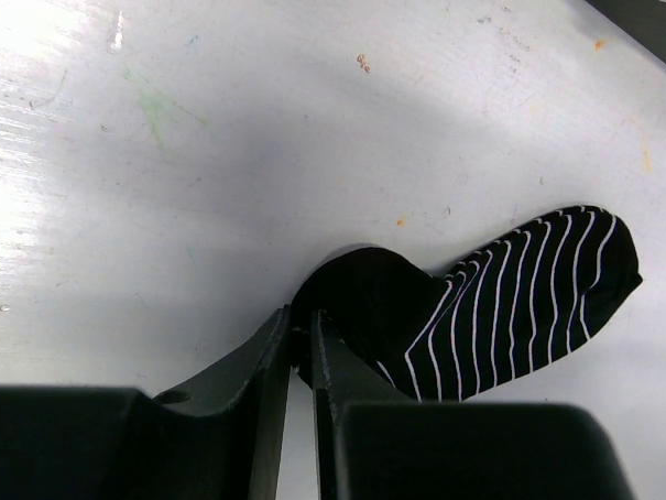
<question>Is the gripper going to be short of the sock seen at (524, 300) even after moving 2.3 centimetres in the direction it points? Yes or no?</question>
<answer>yes</answer>
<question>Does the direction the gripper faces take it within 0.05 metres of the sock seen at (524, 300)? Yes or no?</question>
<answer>no</answer>
